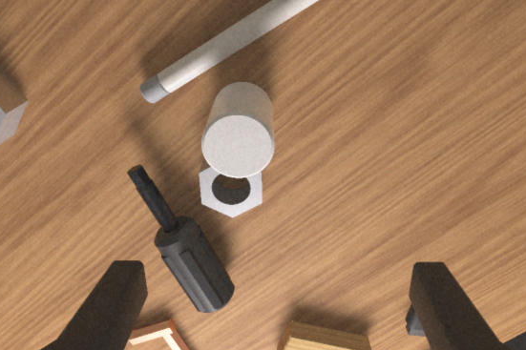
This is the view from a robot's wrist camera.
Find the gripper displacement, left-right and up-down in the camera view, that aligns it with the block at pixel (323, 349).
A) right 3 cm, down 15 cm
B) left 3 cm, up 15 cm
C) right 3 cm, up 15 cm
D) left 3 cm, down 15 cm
A)
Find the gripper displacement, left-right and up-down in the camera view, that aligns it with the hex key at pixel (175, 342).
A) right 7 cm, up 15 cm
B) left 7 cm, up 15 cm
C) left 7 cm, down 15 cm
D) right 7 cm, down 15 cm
C)
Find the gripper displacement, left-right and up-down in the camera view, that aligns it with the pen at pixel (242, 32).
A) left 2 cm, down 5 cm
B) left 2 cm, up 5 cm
B)
